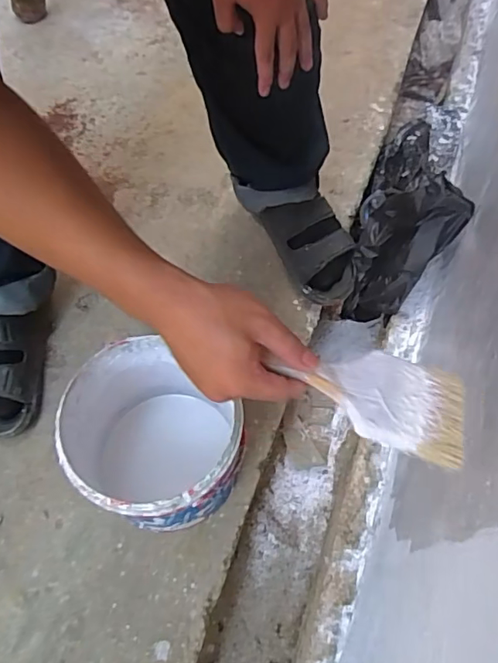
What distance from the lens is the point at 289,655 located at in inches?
26.83

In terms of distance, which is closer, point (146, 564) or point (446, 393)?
point (446, 393)

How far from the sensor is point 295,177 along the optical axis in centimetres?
75.7

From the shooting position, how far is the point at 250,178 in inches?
29.95

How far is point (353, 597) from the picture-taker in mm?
601

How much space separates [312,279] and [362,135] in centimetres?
37.7

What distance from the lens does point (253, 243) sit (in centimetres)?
84.8

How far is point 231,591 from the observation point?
716 millimetres

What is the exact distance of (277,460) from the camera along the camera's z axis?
803 mm

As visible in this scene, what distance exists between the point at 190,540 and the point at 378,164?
0.772 metres

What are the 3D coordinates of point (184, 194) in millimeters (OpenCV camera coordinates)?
(-117, -249, 930)

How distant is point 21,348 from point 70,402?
22.0 cm

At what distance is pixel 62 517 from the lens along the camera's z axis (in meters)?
0.651

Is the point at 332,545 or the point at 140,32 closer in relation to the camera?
the point at 332,545

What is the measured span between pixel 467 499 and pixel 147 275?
27.7 centimetres

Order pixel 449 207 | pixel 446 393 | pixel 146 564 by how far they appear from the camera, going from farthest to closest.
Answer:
pixel 449 207, pixel 146 564, pixel 446 393

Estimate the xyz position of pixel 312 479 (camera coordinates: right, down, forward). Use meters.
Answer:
(0.098, 0.228, 0.791)

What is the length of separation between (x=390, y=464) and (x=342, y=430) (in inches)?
6.51

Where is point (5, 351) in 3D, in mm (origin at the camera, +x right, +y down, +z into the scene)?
(-329, 27, 693)

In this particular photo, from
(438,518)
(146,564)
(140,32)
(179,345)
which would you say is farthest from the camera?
(140,32)

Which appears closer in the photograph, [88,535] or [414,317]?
[88,535]

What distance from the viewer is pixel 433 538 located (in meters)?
0.431

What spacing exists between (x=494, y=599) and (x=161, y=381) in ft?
1.538
